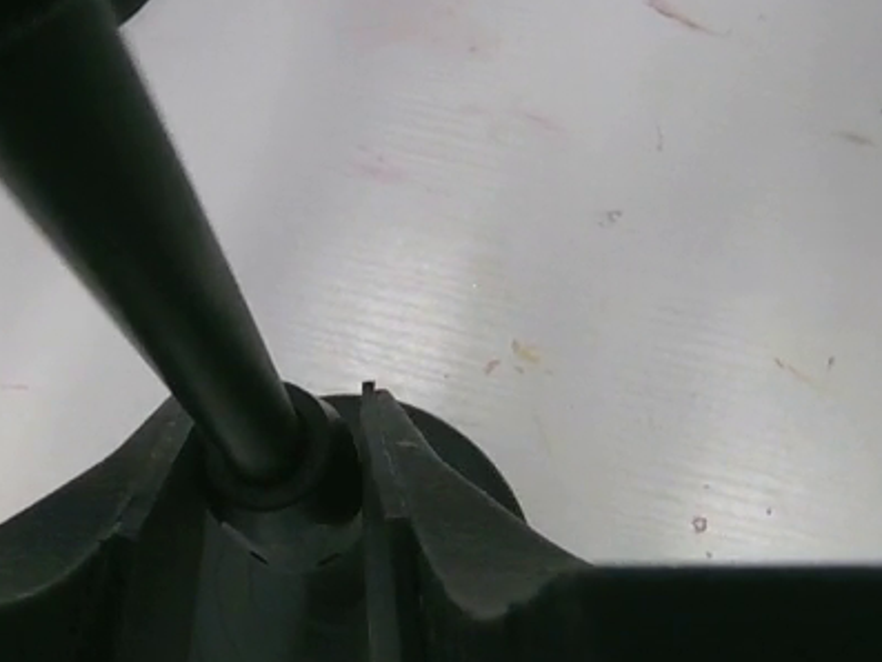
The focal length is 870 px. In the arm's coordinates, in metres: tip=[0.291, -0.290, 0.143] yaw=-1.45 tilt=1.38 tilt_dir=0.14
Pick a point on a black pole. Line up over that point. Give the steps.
Black pole: pixel (54, 105)
Where the gripper would land: (343, 561)
Gap right in the image ~ 0.000 m
Gap up in the image ~ -0.018 m, ignoring height (the point only appears above the landing spot because of the viewpoint)
Image right, in the arm's axes = (cos(yaw), sin(yaw)) = (cos(-1.45), sin(-1.45)) = (0.121, -0.993)
Image up, in the arm's axes = (-sin(yaw), cos(yaw)) = (0.993, 0.121)
Move = gap right * image right + gap up * image up = 0.000 * (0.121, -0.993) + (-0.018) * (0.993, 0.121) = (-0.018, -0.002) m
Target = tip + move = (0.291, -0.290) + (-0.018, -0.002) = (0.273, -0.292) m
Distance to move = sqrt((-0.018)**2 + (-0.002)**2) = 0.018 m
Lined up before moving (within 0.02 m)? 0.018 < 0.02, so yes
